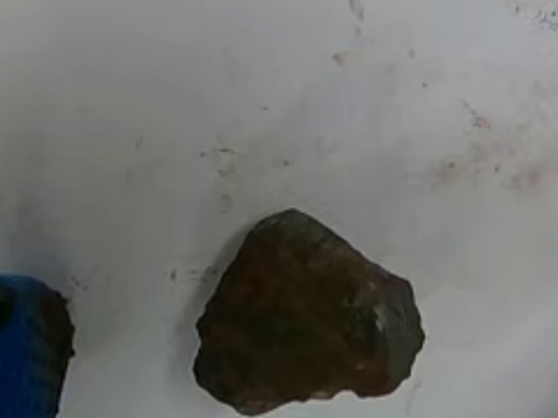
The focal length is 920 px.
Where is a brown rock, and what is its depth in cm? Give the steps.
Location: (304, 323)
Edge pixels: (219, 279), (393, 388)
Size in the image = sqrt((393 - 219)**2 + (388 - 279)**2) = 205 px
True size ~ 2.6 cm
Depth = focal length * true size / size in the image = 920 * 2.6 / 205 = 11.7 cm
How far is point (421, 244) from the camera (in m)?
0.125
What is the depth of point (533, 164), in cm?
12.3
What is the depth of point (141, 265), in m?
0.117
